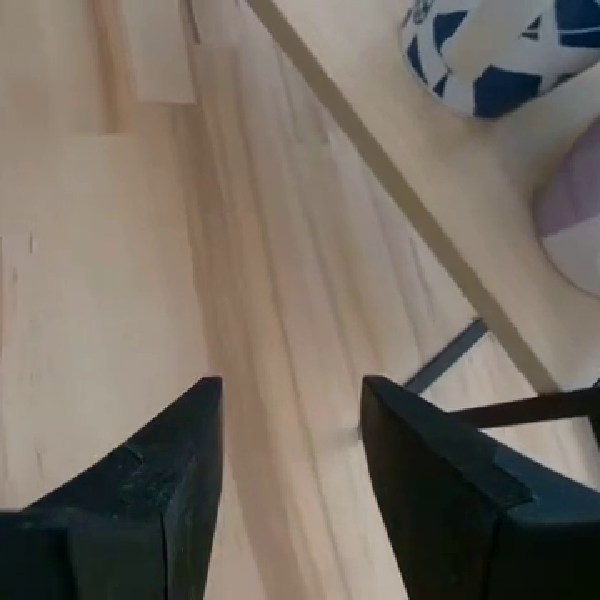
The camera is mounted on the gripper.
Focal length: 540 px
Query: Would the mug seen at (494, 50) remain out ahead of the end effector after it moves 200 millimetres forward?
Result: no
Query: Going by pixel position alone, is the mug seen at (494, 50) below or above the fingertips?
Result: above
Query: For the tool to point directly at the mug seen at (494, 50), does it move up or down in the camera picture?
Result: up
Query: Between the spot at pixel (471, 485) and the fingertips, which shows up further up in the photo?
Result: the fingertips
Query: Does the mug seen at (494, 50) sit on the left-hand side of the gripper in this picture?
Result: no
